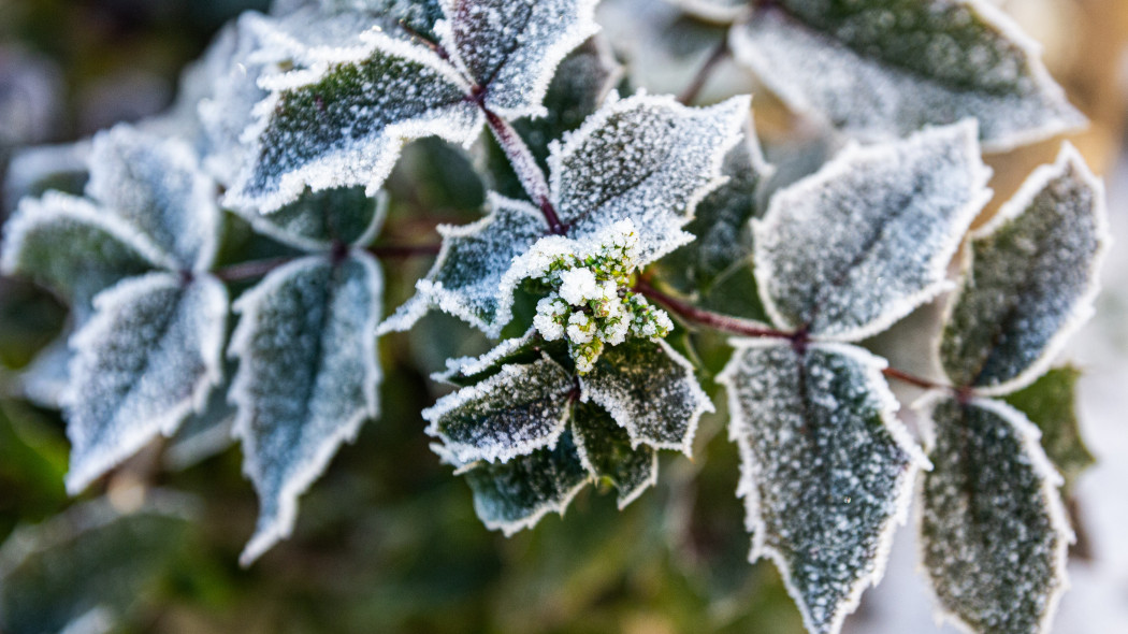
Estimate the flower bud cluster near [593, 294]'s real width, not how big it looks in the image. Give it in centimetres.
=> 1.9
